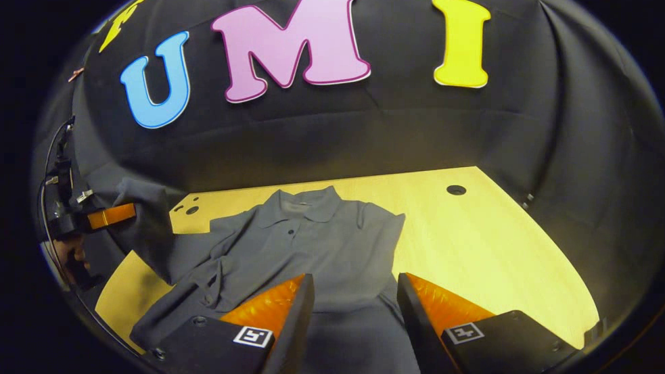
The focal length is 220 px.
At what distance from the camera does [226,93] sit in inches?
17.73

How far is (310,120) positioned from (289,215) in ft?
0.908

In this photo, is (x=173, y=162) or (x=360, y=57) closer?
(x=360, y=57)

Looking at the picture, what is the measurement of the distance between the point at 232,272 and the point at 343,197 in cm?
35.2

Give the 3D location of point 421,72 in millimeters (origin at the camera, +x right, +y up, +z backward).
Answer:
(201, 307, -409)

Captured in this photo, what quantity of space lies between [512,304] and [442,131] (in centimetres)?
50.8

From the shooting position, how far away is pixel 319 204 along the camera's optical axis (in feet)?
1.810

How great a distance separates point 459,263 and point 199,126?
0.731 metres

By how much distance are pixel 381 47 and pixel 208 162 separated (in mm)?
620

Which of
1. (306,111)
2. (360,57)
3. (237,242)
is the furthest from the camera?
(306,111)

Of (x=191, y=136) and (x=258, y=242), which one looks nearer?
(x=258, y=242)

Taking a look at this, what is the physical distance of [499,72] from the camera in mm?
366

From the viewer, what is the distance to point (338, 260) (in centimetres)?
36.8

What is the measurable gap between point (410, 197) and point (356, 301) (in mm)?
345

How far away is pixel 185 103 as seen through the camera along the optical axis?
1.503 feet

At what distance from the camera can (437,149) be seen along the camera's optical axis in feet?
1.875

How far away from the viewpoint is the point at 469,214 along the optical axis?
424 millimetres

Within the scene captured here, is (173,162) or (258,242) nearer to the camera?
(258,242)

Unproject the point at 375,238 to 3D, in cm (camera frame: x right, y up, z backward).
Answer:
(7.7, -10.8, -38.3)

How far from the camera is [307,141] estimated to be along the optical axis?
56.3 centimetres

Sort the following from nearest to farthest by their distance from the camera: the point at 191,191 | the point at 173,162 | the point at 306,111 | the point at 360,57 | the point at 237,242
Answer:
1. the point at 360,57
2. the point at 237,242
3. the point at 306,111
4. the point at 173,162
5. the point at 191,191

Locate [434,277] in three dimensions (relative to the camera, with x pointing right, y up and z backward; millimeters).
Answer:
(167, -173, -303)

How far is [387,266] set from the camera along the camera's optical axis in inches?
12.69
